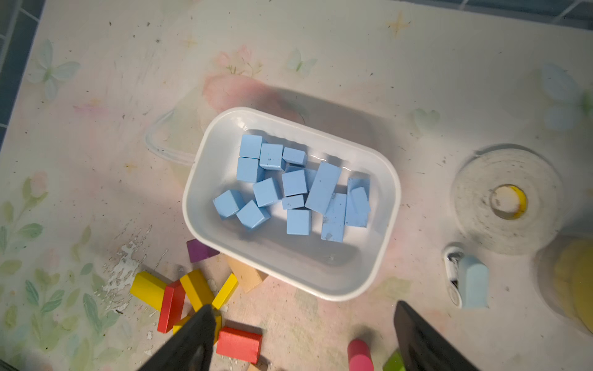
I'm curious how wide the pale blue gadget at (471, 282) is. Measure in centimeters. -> ~4.8 centimeters.
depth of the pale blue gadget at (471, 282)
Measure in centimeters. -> ~23.2 centimeters.
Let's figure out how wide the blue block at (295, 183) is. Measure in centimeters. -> ~3.2 centimeters.
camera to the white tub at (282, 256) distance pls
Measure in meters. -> ~0.293 meters.
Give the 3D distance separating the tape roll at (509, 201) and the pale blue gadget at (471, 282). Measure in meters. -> ~0.119 meters.
